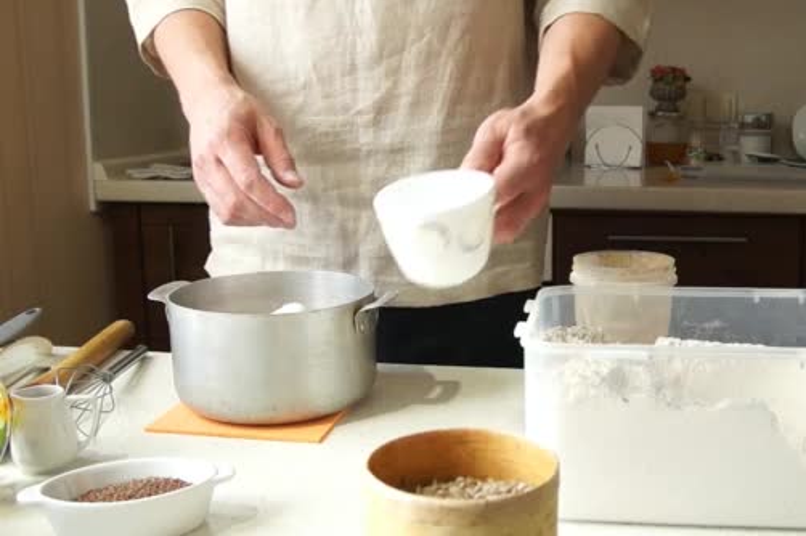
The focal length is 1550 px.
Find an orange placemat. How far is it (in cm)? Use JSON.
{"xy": [233, 430], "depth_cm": 149.6}
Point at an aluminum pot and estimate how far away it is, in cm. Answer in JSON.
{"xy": [272, 345], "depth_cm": 145.1}
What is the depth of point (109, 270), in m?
2.883
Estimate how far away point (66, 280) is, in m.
2.717
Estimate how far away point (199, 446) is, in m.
1.466
